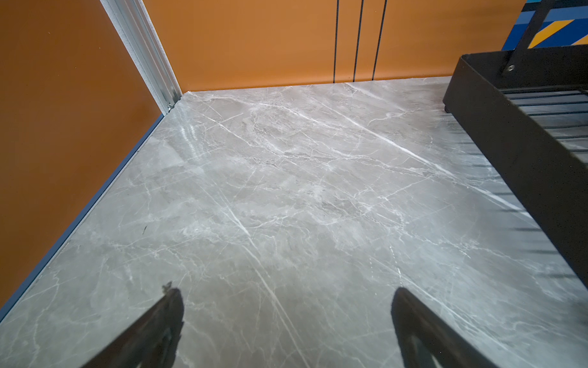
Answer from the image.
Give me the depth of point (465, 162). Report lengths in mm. Maybe 238 mm.
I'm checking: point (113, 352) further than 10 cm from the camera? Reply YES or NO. NO
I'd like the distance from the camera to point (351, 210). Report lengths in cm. It's roughly 21.1 cm from the lens.
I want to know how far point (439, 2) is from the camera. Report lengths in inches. The depth is 13.0 in.
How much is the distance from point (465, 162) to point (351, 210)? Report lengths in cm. Estimated: 14.1 cm.
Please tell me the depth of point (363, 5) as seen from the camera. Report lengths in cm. Roughly 33.7 cm from the viewpoint.
